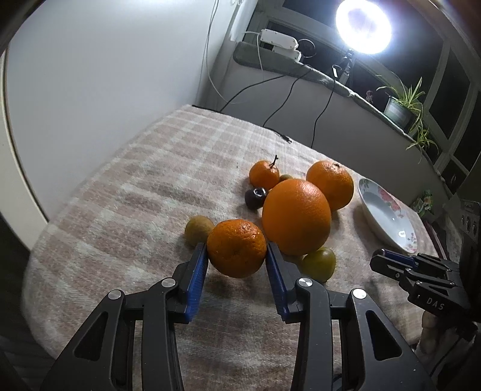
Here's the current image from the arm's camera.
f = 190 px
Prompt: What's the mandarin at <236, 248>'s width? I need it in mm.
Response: 37 mm

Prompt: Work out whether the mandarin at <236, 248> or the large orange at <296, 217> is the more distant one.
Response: The large orange

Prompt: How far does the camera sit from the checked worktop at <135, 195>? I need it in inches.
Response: 6.4 in

